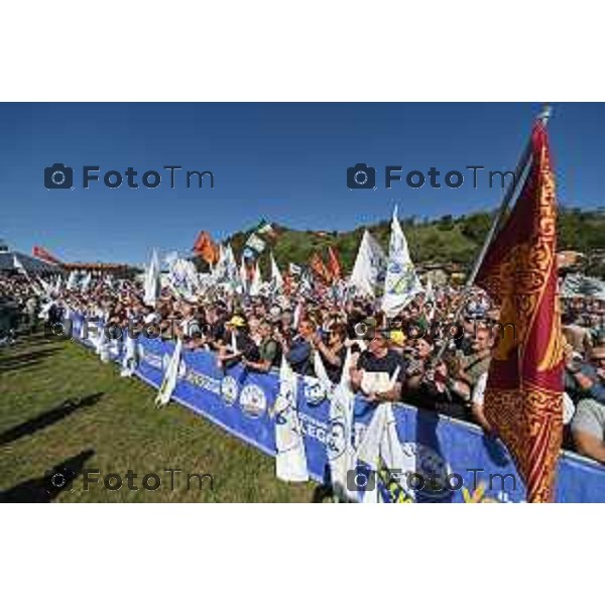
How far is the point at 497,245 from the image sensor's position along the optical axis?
4.21 m

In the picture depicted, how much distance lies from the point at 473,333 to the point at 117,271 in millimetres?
48045

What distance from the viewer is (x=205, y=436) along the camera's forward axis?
8.59 meters

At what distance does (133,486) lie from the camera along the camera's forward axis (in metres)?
6.86

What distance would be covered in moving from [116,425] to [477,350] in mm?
5807

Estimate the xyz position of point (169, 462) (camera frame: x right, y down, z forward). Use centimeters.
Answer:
(-166, 200, 761)

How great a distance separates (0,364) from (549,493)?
1507 cm

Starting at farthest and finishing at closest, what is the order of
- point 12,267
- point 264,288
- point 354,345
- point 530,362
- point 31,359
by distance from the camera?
point 12,267 > point 264,288 > point 31,359 > point 354,345 > point 530,362

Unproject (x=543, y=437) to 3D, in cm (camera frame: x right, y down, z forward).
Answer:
(148, 83, 374)

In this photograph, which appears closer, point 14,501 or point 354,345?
point 14,501

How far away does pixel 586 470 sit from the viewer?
4223 mm

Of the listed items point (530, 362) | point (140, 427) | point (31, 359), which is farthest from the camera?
point (31, 359)

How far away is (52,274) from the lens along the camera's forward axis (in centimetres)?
4197

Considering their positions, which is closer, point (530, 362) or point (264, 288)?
point (530, 362)

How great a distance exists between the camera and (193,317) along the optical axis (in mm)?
11977

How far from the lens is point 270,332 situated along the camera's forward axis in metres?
8.45

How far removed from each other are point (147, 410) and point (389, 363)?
5.37m

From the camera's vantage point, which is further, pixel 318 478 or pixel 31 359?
pixel 31 359

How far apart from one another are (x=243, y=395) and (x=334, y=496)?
2.36 metres

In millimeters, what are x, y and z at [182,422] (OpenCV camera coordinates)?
(-1842, 1842, 9305)

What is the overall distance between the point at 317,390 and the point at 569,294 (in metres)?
7.20

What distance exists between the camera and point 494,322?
6602mm

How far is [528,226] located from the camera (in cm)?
393
